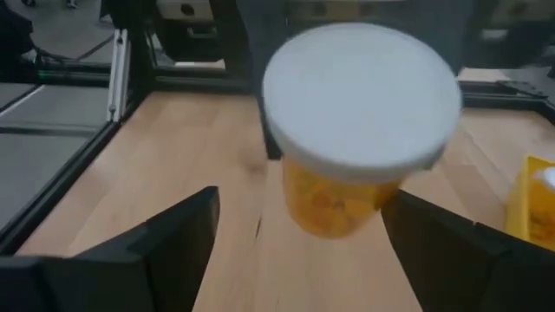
What would it take, sideways and vertically, for the arm to point at the bottle near 360,138? Answer in a sentence. -> To center the bottle near 360,138 on the tool axis, the gripper moves 0.3 inches right and 1.5 inches up.
Can you tell how far the bottle near 360,138 is from the camera? Answer in a sentence. -> The camera sees the bottle near 360,138 at a depth of 2.2 inches.
